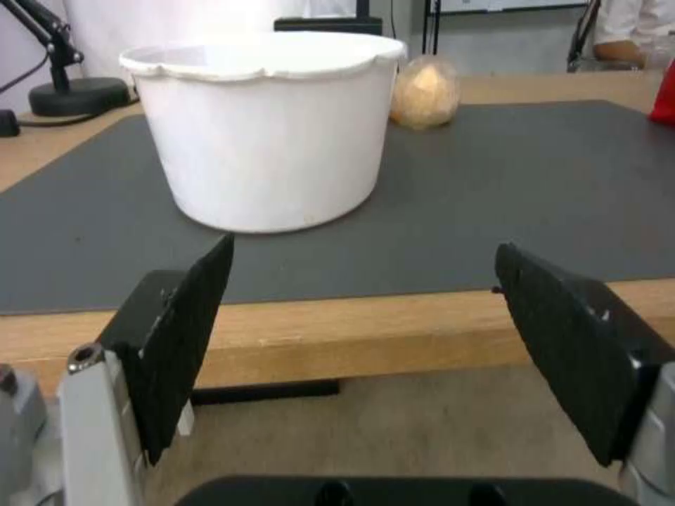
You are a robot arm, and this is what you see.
1. Any idea how far the table at pixel x=337, y=329 is from the bowl at pixel x=268, y=133 (inches)?
4.3 in
2. Distance, the mat at pixel x=492, y=190 to the spot at x=569, y=36 (inches)?
131.9 in
3. Please determine how far apart the spot at x=635, y=462 and the spot at x=393, y=196 are. Measure in inches.
10.3 in
4. I'd like the distance from the camera to the bowl at pixel x=268, y=133. Measure in inches.
9.0 in
5. Of the two, the mat at pixel x=492, y=190 and the table at pixel x=337, y=329, which one is farther back?
The mat
6. Is the spot at x=260, y=21 nearer the camera than the spot at x=393, y=196, or is it the reverse?
The spot at x=393, y=196
7. What distance is the spot at x=458, y=336 from the camera at (inches)?
8.1 in
8. how far away is the spot at x=227, y=125 from the camera in this shot
Measure in inches.
8.9 in
